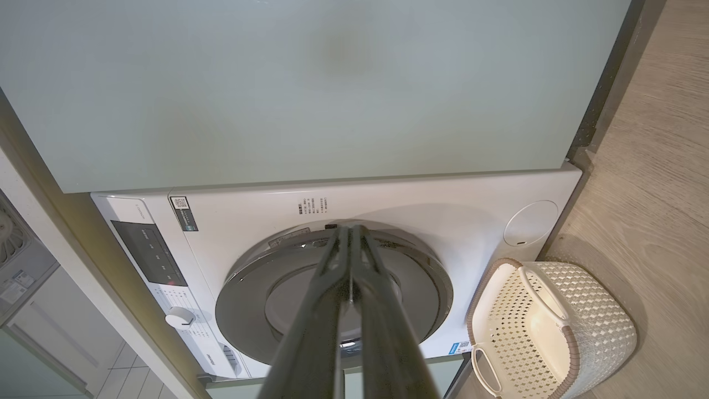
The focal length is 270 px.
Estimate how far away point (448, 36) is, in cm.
31.4
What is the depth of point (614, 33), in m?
0.330
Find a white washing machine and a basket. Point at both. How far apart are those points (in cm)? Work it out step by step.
White washing machine: pixel (222, 244), depth ≈ 43.8 cm
Basket: pixel (552, 303), depth ≈ 39.5 cm
Gap across the image ≈ 52.0 cm
Depth gap = 43.8 - 39.5 = 4.3 cm
Total distance = √(gap across the image² + depth gap²) = √(52.0² + 4.3²) = 52.2 cm
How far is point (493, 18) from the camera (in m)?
0.308
